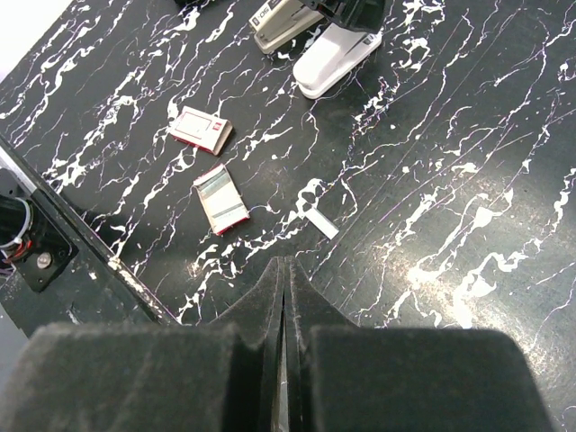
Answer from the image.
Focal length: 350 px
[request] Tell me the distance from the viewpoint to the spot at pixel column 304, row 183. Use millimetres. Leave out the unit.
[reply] 364
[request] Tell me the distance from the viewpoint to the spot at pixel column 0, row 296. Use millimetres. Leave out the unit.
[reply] 430
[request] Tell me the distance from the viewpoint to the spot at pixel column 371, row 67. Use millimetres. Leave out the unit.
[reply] 382
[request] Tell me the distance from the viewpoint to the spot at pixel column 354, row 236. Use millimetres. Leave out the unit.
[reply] 334
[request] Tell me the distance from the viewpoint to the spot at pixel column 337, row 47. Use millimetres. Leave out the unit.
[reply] 348
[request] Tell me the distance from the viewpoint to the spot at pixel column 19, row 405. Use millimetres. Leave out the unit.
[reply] 29
